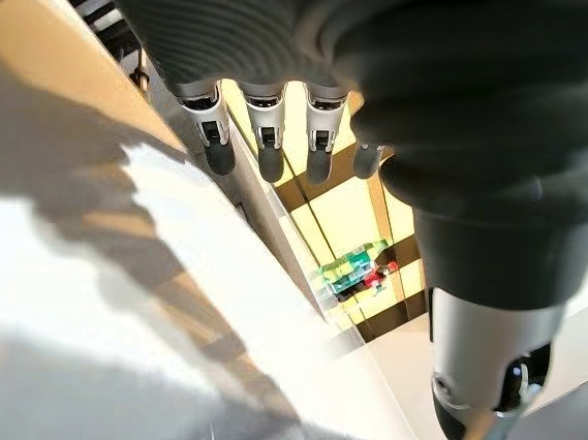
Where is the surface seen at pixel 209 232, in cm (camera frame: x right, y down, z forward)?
(-3.5, 0.5, 13.1)

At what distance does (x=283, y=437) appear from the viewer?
98 millimetres

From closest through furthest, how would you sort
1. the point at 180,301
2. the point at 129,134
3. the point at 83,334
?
the point at 83,334, the point at 180,301, the point at 129,134

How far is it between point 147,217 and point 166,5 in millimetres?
57

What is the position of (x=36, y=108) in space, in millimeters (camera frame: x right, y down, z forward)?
(-70, -30, 89)

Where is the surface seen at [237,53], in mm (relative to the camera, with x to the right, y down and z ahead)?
(-14, -40, 80)

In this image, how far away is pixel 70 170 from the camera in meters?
0.086

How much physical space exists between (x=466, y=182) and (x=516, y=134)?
0.036 feet

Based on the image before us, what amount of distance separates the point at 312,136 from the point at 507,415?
0.458 ft

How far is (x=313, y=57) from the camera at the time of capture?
0.073 metres

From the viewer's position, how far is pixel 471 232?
0.223 ft

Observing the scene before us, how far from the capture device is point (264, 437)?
90 millimetres

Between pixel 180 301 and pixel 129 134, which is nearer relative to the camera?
pixel 180 301

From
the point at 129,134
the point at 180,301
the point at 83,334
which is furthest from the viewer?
the point at 129,134

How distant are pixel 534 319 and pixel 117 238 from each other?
105 millimetres

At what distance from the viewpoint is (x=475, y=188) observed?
0.062 meters

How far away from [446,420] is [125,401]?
12.1cm

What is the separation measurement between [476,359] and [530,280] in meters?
0.036

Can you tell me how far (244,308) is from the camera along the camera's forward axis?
0.116 metres

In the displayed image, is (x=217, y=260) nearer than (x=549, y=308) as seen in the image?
No

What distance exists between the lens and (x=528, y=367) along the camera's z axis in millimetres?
91

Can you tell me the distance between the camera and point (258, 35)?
73 millimetres
